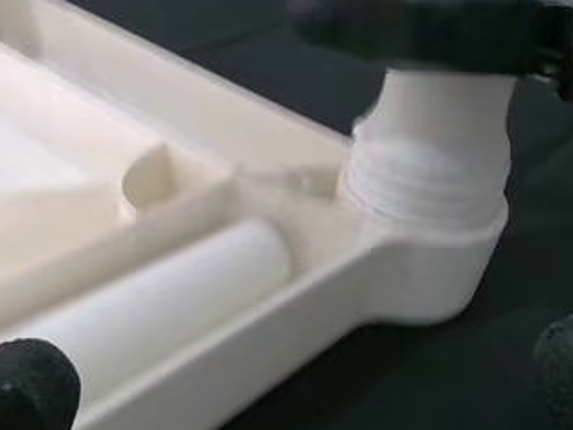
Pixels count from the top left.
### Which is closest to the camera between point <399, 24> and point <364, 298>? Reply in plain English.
Of point <364, 298> and point <399, 24>, the one nearer the lens is point <399, 24>.

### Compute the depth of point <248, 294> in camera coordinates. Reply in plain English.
The image puts point <248, 294> at a depth of 8.9 in.

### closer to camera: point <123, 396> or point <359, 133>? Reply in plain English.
Measured from the camera, the closer of point <123, 396> and point <359, 133> is point <123, 396>.

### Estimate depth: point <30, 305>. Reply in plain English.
The distance from the camera to point <30, 305> is 8.5 in.

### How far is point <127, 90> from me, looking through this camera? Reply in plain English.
The camera's distance to point <127, 90> comes out to 14.2 in.

